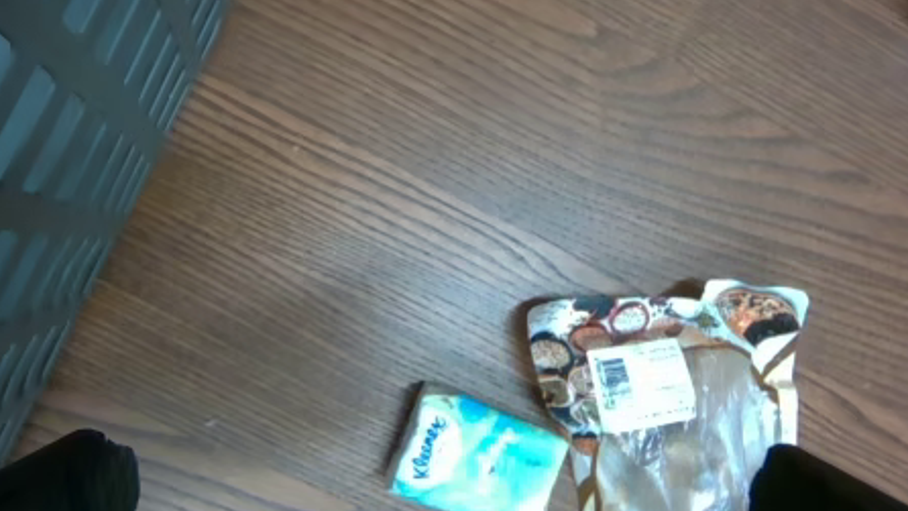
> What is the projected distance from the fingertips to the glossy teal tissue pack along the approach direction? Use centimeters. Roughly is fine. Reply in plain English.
The glossy teal tissue pack: 16 cm.
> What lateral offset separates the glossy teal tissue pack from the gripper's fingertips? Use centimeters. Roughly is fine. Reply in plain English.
For the glossy teal tissue pack: 2 cm to the right.
